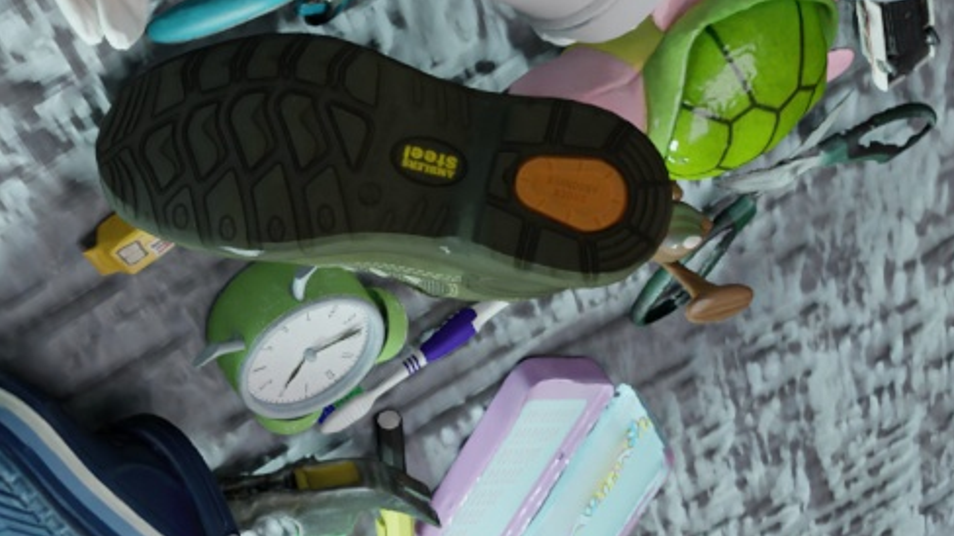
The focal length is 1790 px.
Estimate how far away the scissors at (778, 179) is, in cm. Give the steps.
Opposite edges: (629, 313), (928, 103)
Real size across the line of sight ~ 21.0 cm
Apparent size = sqrt((928 - 629)**2 + (313 - 103)**2) = 365 px
Distance = focal length * real size / apparent size = 1790 * 21.0 / 365 = 103.0 cm
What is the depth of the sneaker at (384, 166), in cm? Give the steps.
Opposite edges: (107, 111), (671, 224)
Real size across the line of sight ~ 24.9 cm
Apparent size = sqrt((671 - 107)**2 + (224 - 111)**2) = 575 px
Distance = focal length * real size / apparent size = 1790 * 24.9 / 575 = 77.5 cm
